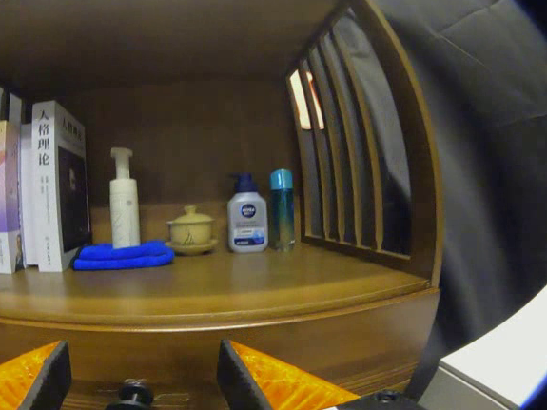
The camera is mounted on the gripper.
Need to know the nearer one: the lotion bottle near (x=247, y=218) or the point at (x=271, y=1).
The point at (x=271, y=1)

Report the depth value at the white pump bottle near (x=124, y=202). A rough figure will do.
42 cm

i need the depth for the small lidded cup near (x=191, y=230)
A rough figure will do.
46 cm

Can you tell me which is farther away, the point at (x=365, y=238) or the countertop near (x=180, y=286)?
The point at (x=365, y=238)

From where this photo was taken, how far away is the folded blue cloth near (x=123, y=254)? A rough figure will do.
36 cm

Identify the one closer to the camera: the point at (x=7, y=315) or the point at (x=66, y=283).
The point at (x=7, y=315)

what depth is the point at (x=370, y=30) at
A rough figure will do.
28 cm

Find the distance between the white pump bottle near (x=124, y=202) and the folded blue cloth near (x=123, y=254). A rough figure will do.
11 cm

